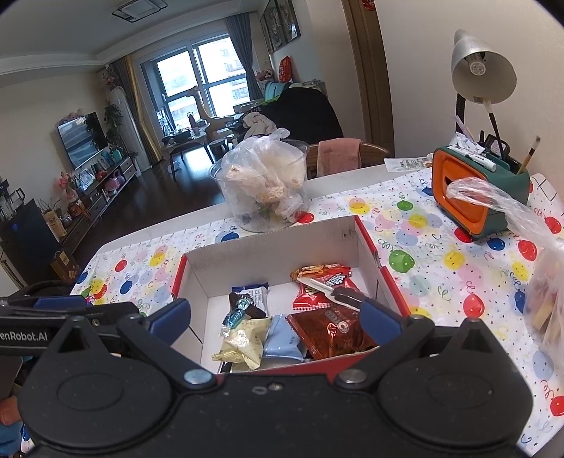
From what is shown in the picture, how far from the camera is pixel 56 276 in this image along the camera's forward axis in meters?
1.817

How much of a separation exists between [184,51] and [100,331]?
17.514 ft

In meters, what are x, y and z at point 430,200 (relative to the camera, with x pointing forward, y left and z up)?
(0.538, -0.360, 0.093)

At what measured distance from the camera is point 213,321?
417 millimetres

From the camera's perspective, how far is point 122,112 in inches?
145.57

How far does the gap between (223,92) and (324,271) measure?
16.263 ft

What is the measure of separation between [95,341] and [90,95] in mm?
4991

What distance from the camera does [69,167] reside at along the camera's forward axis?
2.653 meters

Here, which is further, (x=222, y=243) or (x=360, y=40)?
(x=360, y=40)

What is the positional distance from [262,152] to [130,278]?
430 mm

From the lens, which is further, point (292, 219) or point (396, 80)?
point (396, 80)

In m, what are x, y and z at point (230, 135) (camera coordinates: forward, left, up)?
(3.923, 0.744, 1.677)

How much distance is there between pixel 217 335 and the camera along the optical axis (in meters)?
0.392

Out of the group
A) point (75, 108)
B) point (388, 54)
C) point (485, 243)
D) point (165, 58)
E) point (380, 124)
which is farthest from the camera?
point (165, 58)

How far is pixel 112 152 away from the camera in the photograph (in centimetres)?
367.4

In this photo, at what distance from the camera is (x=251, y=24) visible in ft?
11.276

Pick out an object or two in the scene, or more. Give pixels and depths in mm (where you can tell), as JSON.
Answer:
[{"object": "orange pen holder", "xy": [476, 219], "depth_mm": 382}, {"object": "desk lamp", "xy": [480, 70]}]

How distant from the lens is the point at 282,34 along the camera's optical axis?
2.403 metres
